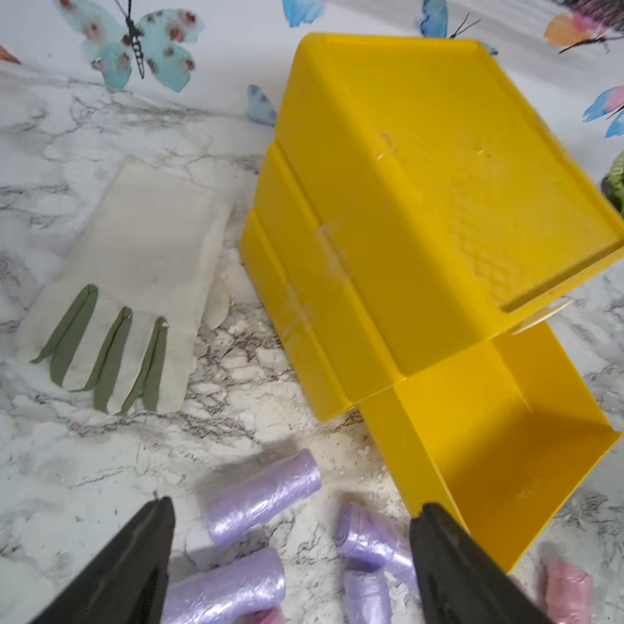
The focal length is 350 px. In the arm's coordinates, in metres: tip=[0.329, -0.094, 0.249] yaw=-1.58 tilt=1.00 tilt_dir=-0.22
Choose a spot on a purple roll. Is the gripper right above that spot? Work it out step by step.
Purple roll: at (251, 501)
Going straight down, the gripper lands at: (205, 518)
Offset right in the image: about 0.035 m
Offset up in the image: about 0.011 m
Image right, in the arm's axes = (cos(yaw), sin(yaw)) = (cos(-1.58), sin(-1.58)) = (-0.009, -1.000)
Image up, in the arm's axes = (-sin(yaw), cos(yaw)) = (1.000, -0.009)
Move = offset right * image right + offset up * image up = 0.035 * (-0.009, -1.000) + 0.011 * (1.000, -0.009) = (0.011, -0.035) m
New position = tip + move = (0.329, -0.094) + (0.011, -0.035) = (0.340, -0.129) m
Distance to move = sqrt(0.011^2 + (-0.035)^2) = 0.037 m
Lined up (within 0.02 m)? 0.037 >= 0.02, so no
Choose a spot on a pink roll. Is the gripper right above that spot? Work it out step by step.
Pink roll: at (570, 583)
Going straight down, the gripper lands at: (205, 518)
Offset right in the image: about 0.365 m
Offset up in the image: about -0.054 m
Image right, in the arm's axes = (cos(yaw), sin(yaw)) = (cos(-1.58), sin(-1.58)) = (-0.009, -1.000)
Image up, in the arm's axes = (-sin(yaw), cos(yaw)) = (1.000, -0.009)
Move = offset right * image right + offset up * image up = 0.365 * (-0.009, -1.000) + (-0.054) * (1.000, -0.009) = (-0.057, -0.365) m
New position = tip + move = (0.329, -0.094) + (-0.057, -0.365) = (0.272, -0.459) m
Distance to move = sqrt((-0.057)^2 + (-0.365)^2) = 0.369 m
Lined up (within 0.02 m)? 0.369 >= 0.02, so no
